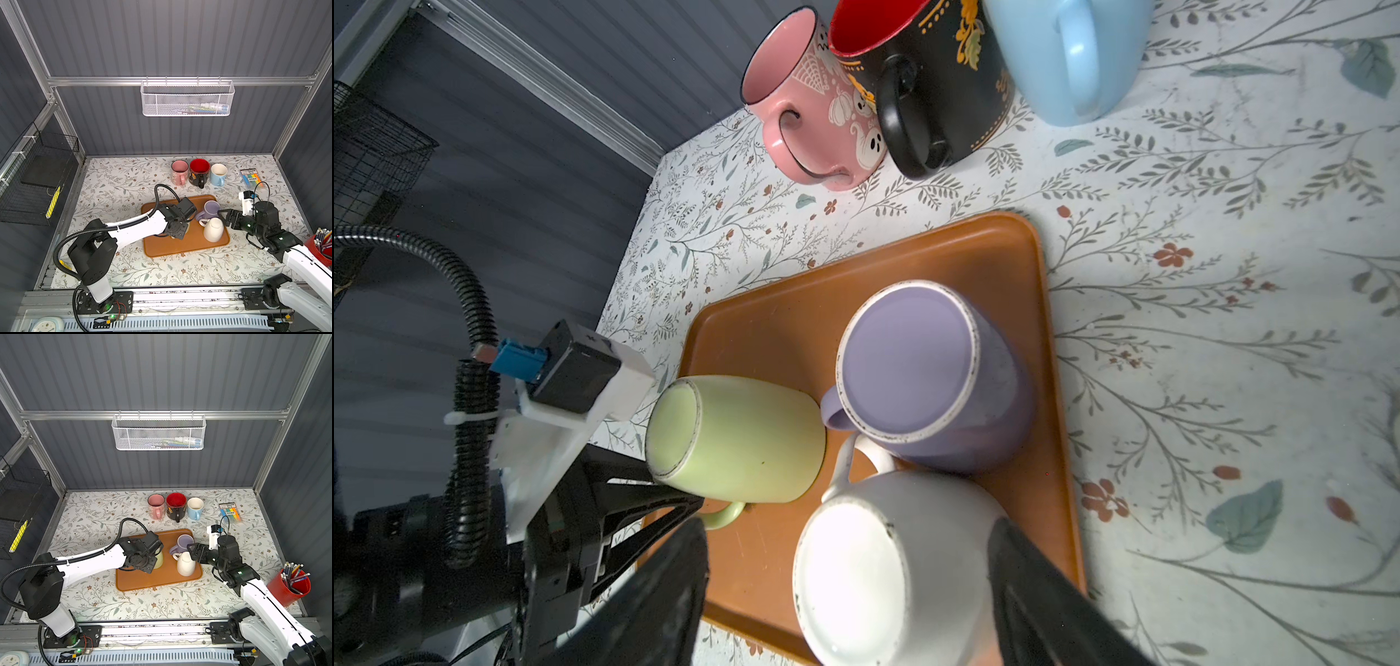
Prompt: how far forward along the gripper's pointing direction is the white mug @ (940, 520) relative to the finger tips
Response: Approx. 1.5 in

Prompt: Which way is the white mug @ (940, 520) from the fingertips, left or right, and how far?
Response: 1.5 in to the right

